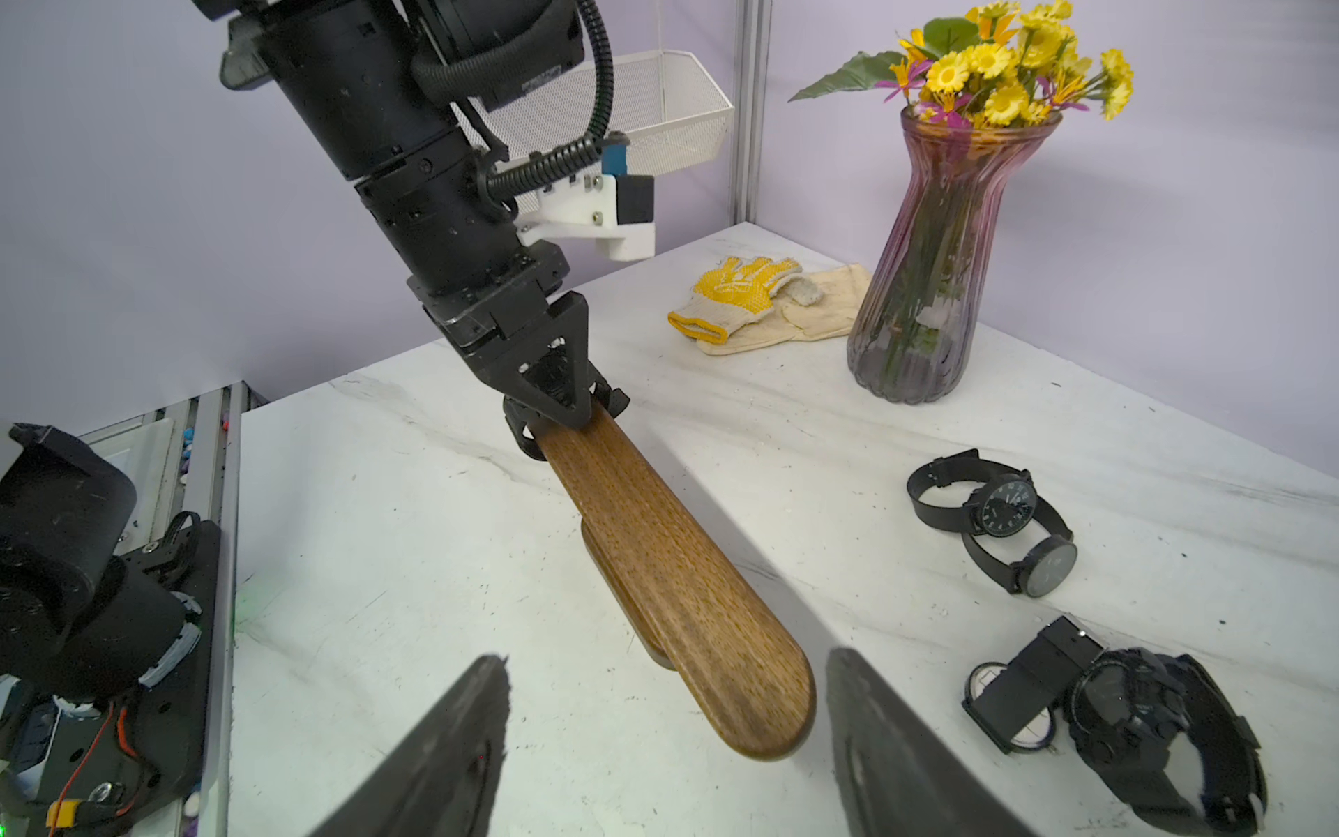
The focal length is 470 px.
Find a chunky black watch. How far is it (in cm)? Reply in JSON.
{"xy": [1006, 503], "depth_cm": 30.4}
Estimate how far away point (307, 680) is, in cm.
29.0
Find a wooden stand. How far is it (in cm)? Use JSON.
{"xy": [699, 617], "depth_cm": 21.1}
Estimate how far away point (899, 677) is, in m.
0.27
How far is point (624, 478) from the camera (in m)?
0.27
